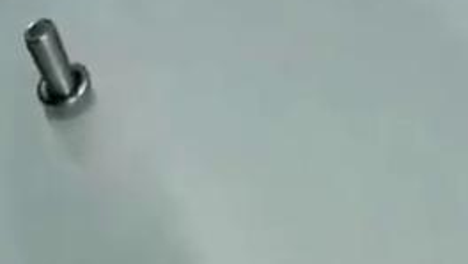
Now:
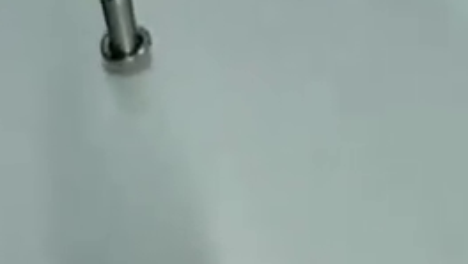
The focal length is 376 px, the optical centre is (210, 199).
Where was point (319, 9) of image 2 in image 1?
[265, 10]
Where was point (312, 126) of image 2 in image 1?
[276, 139]
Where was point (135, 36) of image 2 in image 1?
[72, 74]
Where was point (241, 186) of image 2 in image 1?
[210, 219]
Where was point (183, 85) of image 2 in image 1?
[131, 118]
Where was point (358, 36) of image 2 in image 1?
[311, 31]
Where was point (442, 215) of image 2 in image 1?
[429, 208]
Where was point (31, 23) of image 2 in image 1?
out of view
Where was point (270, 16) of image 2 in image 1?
[214, 26]
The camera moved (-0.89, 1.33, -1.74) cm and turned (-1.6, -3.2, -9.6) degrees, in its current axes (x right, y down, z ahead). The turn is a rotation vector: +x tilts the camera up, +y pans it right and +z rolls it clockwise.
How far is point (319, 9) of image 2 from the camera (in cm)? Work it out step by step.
Same point in image 1: (265, 10)
Lens distortion: too large to triangulate
Estimated depth ≈ 28.2 cm
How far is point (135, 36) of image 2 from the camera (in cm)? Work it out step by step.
Same point in image 1: (72, 74)
Lens distortion: too large to triangulate
Estimated depth ≈ 23.1 cm
